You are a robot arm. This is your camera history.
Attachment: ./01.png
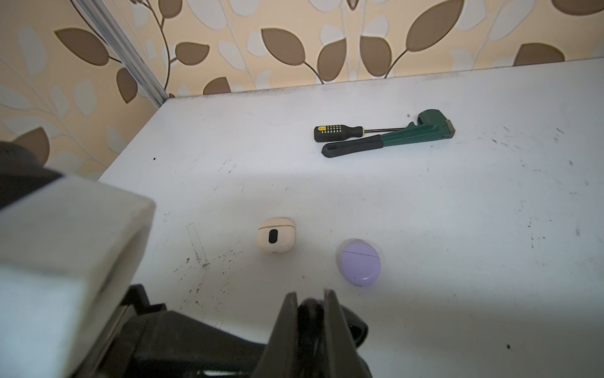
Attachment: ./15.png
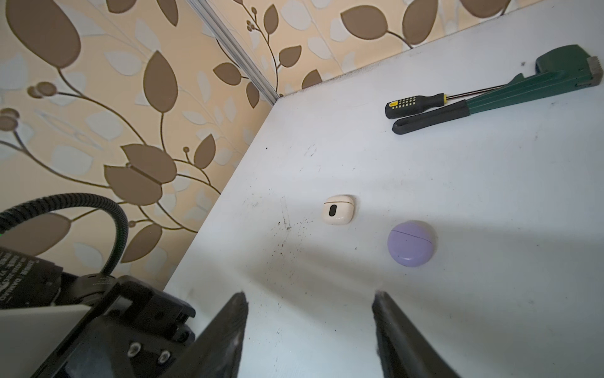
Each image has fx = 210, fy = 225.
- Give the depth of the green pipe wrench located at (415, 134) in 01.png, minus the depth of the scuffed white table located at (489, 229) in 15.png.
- 13.8 centimeters
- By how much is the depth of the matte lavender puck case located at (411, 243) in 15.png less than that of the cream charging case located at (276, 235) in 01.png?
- 4.1 centimeters
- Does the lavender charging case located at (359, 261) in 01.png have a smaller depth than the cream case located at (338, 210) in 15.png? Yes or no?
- yes
